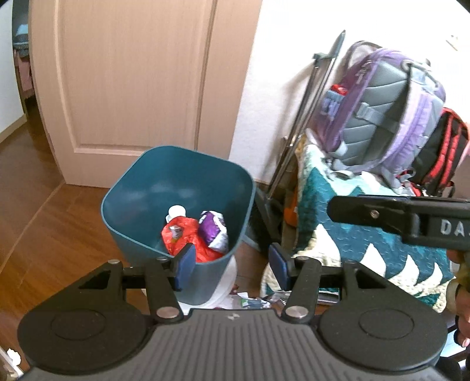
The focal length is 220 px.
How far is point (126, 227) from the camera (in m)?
0.404
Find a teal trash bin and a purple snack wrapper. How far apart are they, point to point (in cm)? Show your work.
Teal trash bin: pixel (141, 187), depth ≈ 43.0 cm
Purple snack wrapper: pixel (213, 231), depth ≈ 38.0 cm
Gap in the image plane ≈ 17.6 cm
Depth gap = 43.0 − 38.0 = 5.0 cm
Distance = √(gap in the image plane² + depth gap²) = √(17.6² + 5.0²) = 18.3 cm
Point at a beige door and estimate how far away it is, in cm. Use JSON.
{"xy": [132, 73], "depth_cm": 55.8}
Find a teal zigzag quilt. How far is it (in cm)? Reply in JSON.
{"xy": [352, 234], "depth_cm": 45.6}
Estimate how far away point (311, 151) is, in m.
0.663
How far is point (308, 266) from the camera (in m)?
0.092
